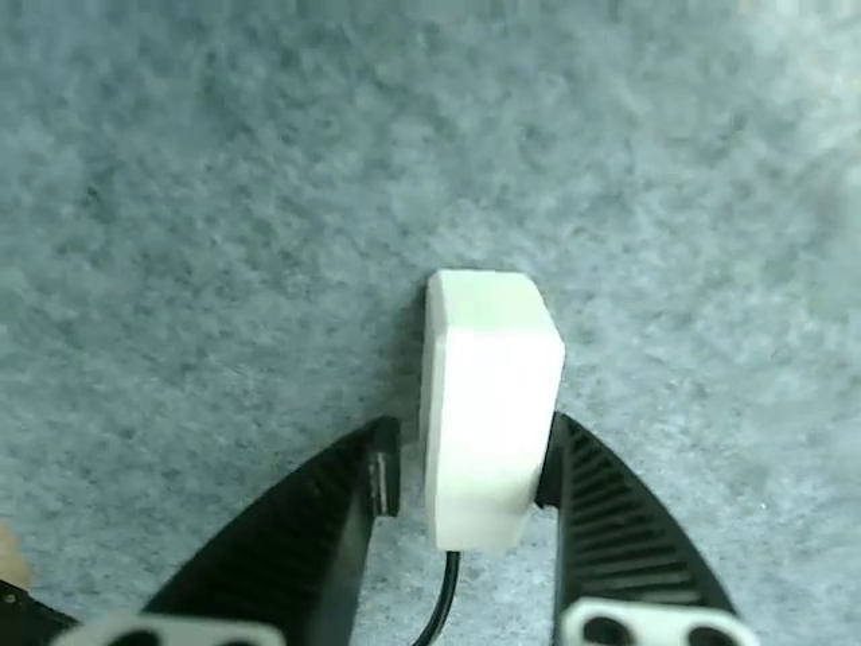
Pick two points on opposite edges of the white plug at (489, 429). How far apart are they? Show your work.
Real size ≈ 5.5 cm
Edge pixels: (484, 548), (497, 271)
Apparent size = sqrt((497 - 484)^2 + (548 - 271)^2) = 277 px
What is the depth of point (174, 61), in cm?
9.9
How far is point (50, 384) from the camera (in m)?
0.135
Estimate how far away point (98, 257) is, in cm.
11.9
